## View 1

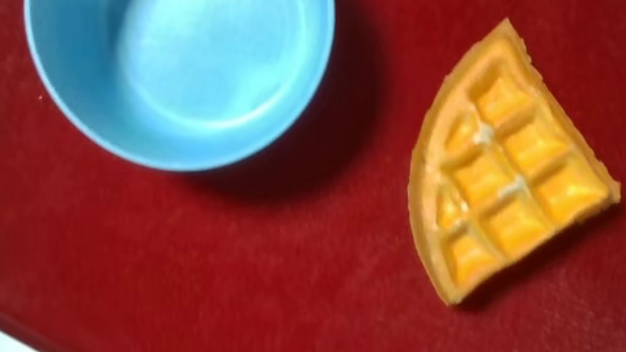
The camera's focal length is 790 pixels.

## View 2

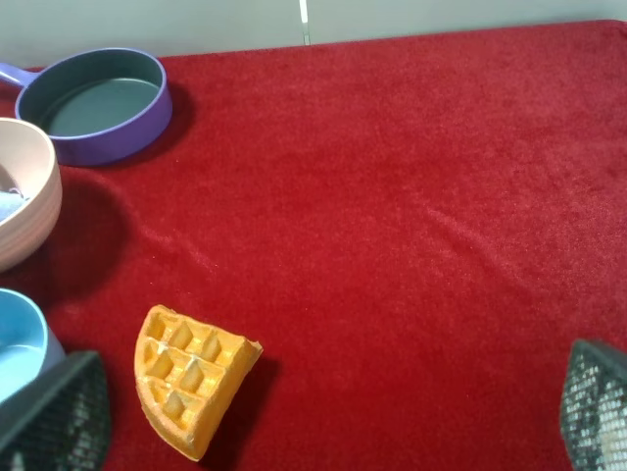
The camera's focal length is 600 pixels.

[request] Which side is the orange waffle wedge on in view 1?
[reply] right
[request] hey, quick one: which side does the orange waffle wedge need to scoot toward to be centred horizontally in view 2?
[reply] right
